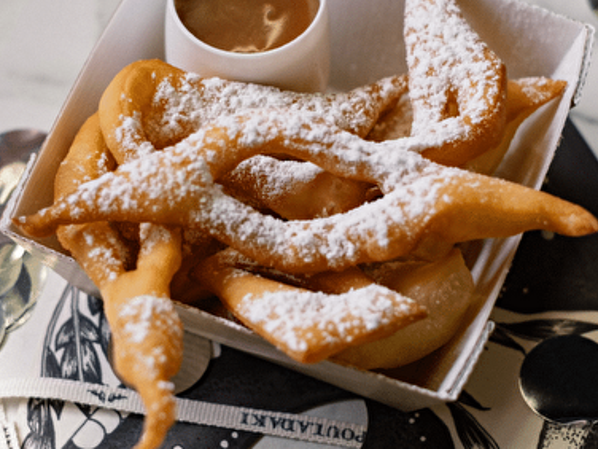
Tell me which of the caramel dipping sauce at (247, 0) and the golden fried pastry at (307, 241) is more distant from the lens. the caramel dipping sauce
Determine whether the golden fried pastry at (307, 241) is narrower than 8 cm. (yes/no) yes
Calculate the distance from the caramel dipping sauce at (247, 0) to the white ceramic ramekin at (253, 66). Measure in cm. 2.4 cm
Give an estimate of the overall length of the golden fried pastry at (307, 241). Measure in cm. 15.6 cm
